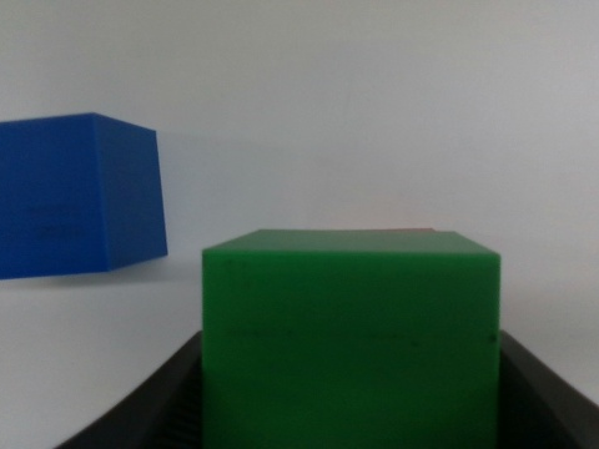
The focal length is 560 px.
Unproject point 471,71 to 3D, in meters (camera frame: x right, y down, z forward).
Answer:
(0.064, -0.057, 0.209)

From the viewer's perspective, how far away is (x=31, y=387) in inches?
8.85

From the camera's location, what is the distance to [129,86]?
220 mm

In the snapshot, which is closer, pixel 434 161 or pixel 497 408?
pixel 497 408

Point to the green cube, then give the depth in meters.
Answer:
[350, 343], 0.098 meters

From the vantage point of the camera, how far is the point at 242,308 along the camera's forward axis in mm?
99

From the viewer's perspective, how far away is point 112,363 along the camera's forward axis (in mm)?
221

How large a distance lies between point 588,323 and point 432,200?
0.073 m

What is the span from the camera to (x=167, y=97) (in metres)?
0.219

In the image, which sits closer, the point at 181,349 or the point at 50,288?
the point at 181,349

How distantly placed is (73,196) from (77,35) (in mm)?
82

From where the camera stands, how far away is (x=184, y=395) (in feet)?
0.308

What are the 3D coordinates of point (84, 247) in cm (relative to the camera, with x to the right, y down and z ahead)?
(-6.5, 0.7, 17.4)

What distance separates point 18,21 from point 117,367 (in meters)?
0.139

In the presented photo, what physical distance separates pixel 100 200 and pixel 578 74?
0.172m

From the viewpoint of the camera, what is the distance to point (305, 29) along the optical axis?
21.5cm

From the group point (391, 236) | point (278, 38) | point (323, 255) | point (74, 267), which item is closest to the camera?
point (323, 255)

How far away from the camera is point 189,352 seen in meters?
0.107
